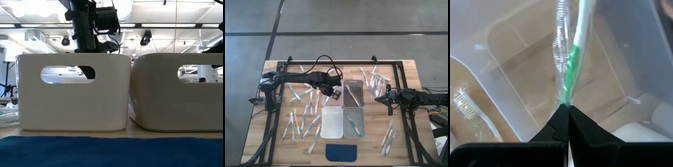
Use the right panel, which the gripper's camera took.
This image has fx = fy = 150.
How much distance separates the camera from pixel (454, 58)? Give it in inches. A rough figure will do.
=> 7 in
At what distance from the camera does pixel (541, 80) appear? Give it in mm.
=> 209 mm
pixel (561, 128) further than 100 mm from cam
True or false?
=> false
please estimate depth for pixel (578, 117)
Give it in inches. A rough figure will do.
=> 3 in
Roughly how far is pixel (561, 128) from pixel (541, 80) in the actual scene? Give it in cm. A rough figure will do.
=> 14 cm
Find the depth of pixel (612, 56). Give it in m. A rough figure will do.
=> 0.21 m
